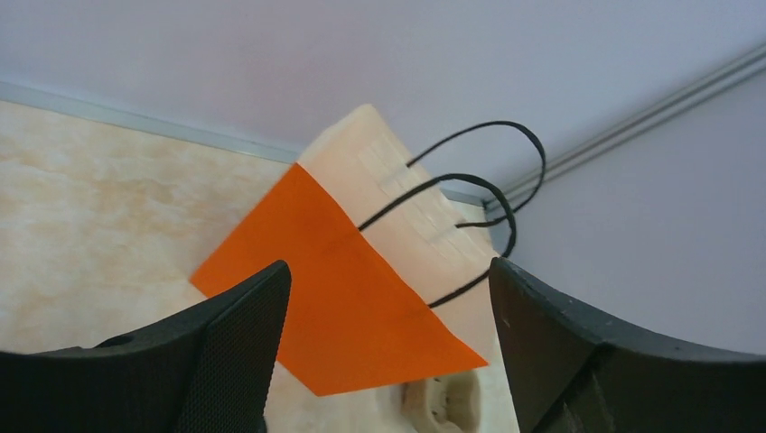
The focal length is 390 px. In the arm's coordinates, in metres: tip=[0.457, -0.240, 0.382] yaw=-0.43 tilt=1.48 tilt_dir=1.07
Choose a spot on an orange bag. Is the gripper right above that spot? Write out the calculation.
Orange bag: at (368, 338)
Going straight down, the gripper lands at: (166, 393)
Error right in the image ≈ 0.116 m
Error up in the image ≈ 0.035 m
Image right, in the arm's axes = (cos(yaw), sin(yaw)) = (cos(-0.43), sin(-0.43)) = (0.909, -0.417)
Image up, in the arm's axes = (-sin(yaw), cos(yaw)) = (0.417, 0.909)
Move = error right × image right + error up × image up = 0.116 × (0.909, -0.417) + 0.035 × (0.417, 0.909) = (0.120, -0.017) m
New position = tip + move = (0.457, -0.240) + (0.120, -0.017) = (0.577, -0.257) m
Distance to move = √(0.120² + (-0.017)²) = 0.121 m
Lined up (within 0.02 m)? 0.121 ≥ 0.02, so no
